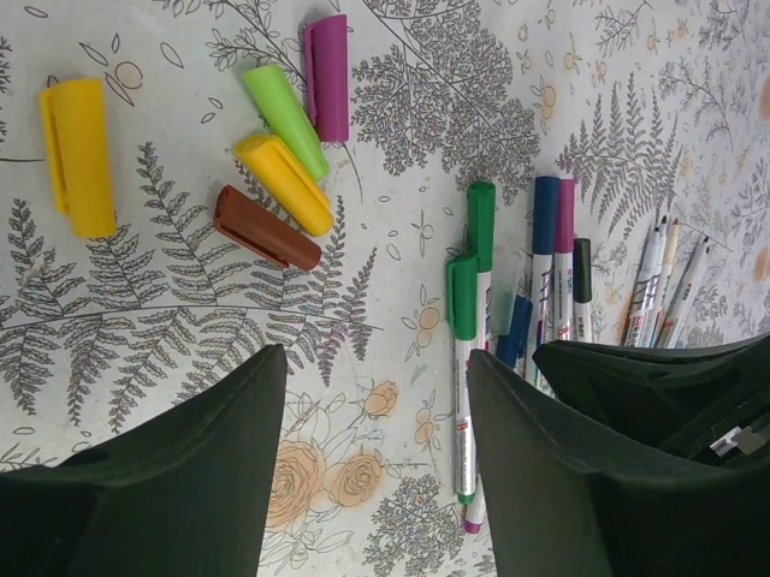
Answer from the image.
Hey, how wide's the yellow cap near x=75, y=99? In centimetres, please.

1.4

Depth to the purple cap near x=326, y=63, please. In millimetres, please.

174

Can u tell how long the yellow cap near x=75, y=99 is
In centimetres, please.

4.0

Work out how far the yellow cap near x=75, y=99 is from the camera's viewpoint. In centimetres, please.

13.2

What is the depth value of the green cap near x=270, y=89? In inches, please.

6.4

